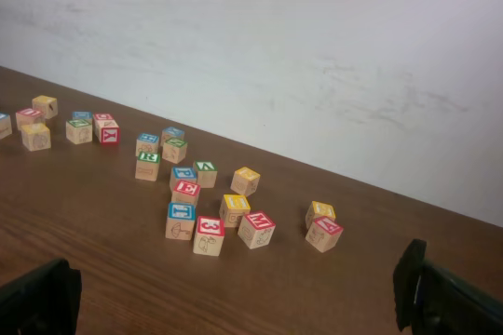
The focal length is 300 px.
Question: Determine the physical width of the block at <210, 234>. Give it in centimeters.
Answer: 3.0 centimeters

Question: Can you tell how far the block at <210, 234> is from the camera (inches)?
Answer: 12.9 inches

